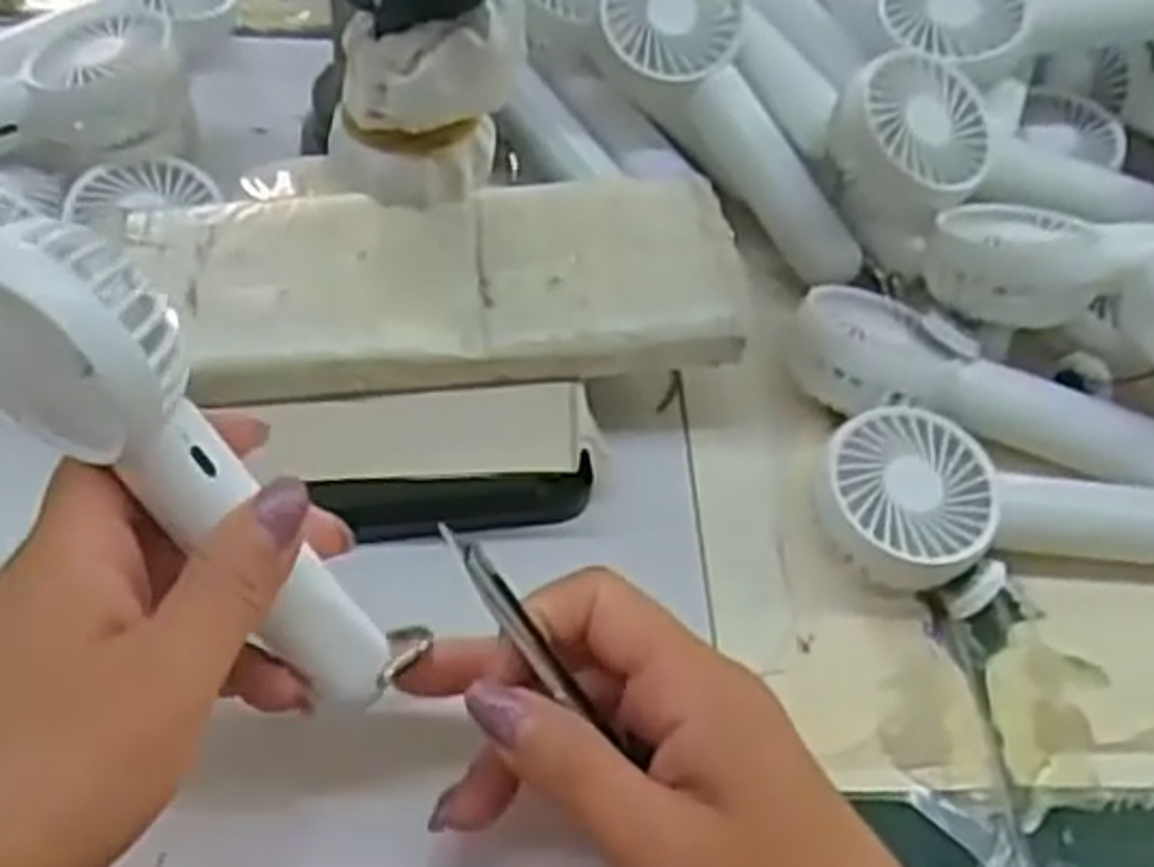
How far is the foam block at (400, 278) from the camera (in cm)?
42.2
